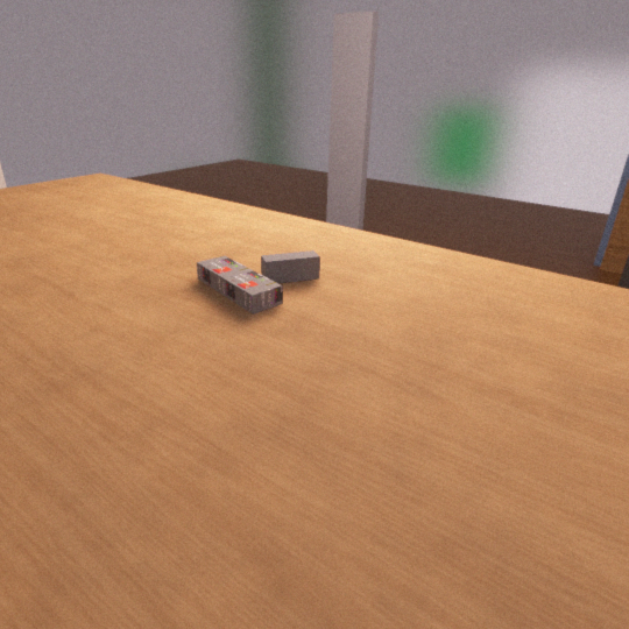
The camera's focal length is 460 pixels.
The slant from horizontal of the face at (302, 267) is 90 deg.
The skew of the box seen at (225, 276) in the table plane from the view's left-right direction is 49 deg.
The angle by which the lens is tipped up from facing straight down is 62 deg.
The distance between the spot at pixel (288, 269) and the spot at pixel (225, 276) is 3.2 in.
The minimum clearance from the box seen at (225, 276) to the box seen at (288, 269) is 0.6 in.
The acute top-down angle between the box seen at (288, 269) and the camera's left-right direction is 19 deg.
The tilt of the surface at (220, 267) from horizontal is 0 deg.
